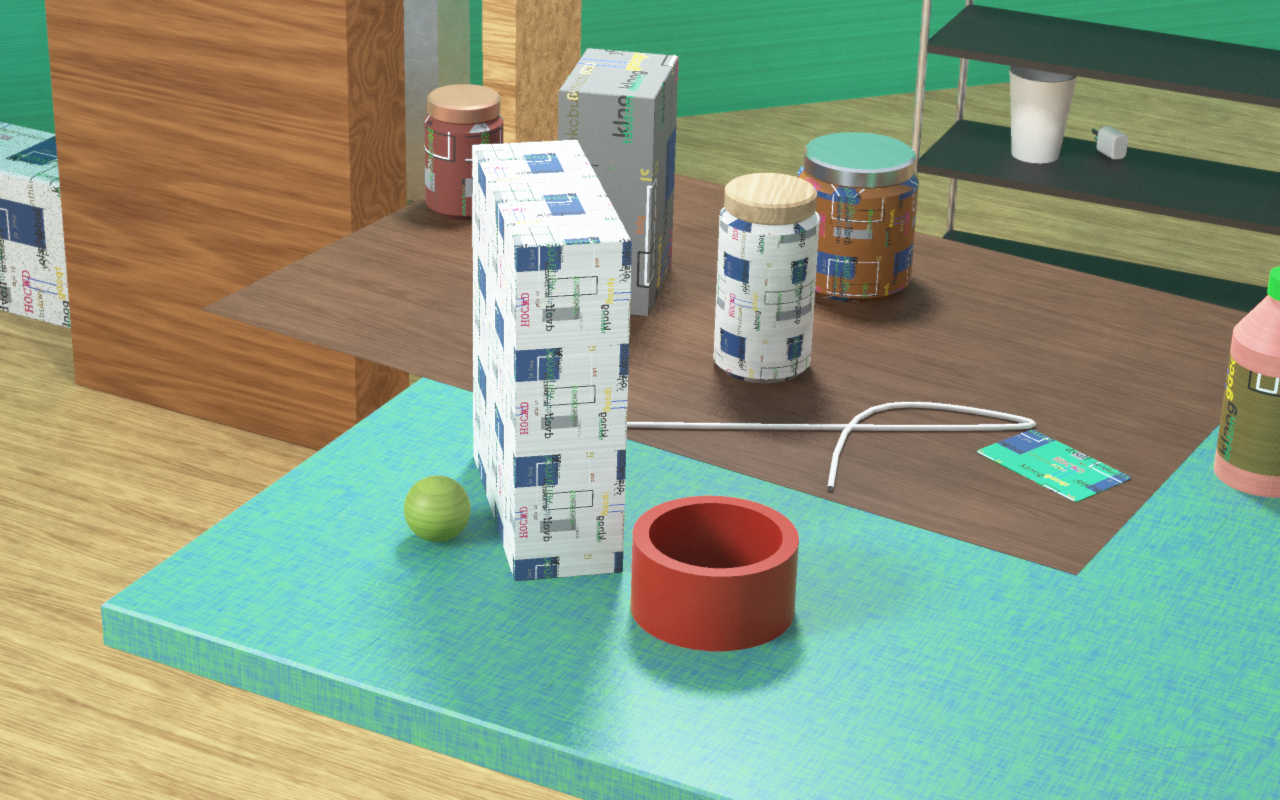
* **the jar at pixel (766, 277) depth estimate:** 1.67 meters
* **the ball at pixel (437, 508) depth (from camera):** 1.48 meters
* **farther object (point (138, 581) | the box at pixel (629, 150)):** The box at pixel (629, 150)
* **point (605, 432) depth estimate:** 1.43 meters
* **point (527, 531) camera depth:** 1.45 meters
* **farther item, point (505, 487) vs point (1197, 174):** Point (1197, 174)
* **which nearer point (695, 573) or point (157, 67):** Point (695, 573)
